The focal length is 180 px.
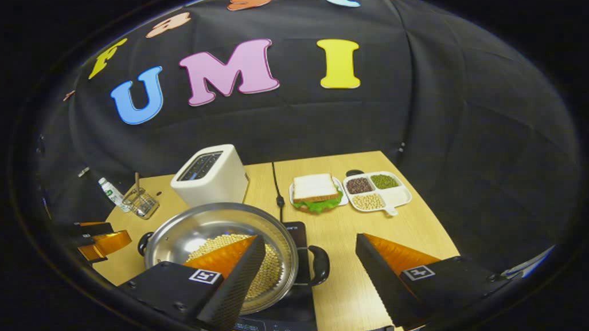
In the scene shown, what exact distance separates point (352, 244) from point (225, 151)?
1.262 ft

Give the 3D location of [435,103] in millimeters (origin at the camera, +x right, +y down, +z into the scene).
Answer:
(568, -318, 476)

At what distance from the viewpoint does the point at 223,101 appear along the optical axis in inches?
22.59

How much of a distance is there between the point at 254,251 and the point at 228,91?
613mm

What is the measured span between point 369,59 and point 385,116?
29.2 centimetres

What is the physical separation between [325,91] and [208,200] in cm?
54.1

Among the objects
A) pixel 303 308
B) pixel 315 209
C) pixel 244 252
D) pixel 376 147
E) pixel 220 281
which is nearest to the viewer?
pixel 220 281

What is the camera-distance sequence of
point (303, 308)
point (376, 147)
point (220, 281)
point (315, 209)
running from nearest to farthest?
point (220, 281) < point (303, 308) < point (315, 209) < point (376, 147)

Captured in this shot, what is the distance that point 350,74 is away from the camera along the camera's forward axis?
1.710 feet

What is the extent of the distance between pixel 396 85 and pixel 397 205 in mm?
554

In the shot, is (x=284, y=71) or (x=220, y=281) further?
(x=284, y=71)

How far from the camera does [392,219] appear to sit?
0.321m

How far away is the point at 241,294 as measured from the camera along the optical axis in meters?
0.070

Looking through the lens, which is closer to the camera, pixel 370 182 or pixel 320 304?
pixel 320 304

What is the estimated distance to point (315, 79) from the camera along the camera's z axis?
0.540 meters

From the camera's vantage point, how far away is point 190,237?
24.3 centimetres

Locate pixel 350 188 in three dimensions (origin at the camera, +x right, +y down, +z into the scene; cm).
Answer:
(14.3, 6.4, 42.5)

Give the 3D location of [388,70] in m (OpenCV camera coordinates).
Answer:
(0.358, -0.446, 0.500)

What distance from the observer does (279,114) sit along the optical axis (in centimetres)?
62.3

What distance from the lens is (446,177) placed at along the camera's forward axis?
0.536 metres

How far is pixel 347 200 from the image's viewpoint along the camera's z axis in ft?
1.284

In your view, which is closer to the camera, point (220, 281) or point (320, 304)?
point (220, 281)

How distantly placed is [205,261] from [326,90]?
0.638 meters
